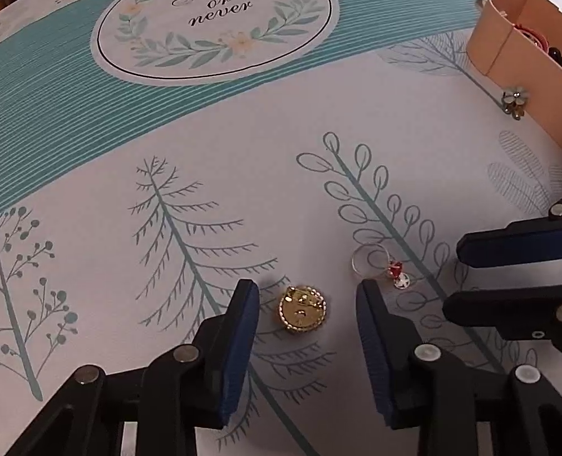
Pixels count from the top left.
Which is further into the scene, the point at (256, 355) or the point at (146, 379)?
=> The point at (256, 355)
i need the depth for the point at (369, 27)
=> 8.5 inches
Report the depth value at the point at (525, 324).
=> 3.7 inches
